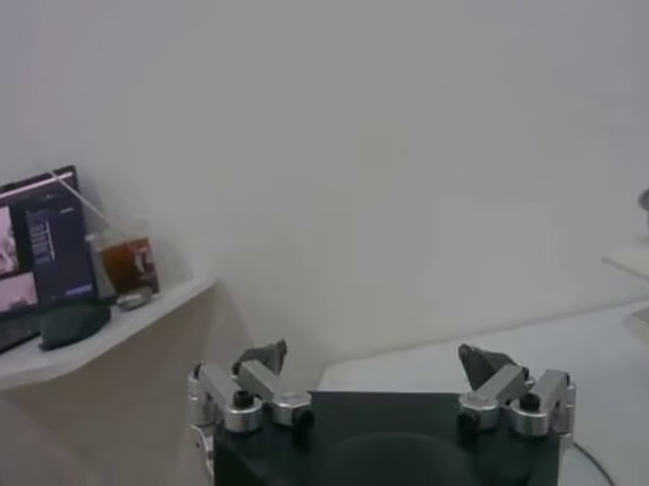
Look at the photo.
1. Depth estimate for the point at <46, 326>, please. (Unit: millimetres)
557 millimetres
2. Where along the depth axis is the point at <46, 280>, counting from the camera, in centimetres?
83.1 centimetres
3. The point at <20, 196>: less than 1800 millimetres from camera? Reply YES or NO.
YES
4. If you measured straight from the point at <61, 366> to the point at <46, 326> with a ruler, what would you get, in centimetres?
9.2 centimetres
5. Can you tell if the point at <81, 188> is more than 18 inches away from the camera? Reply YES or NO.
YES
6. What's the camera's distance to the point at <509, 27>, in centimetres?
61.6 centimetres
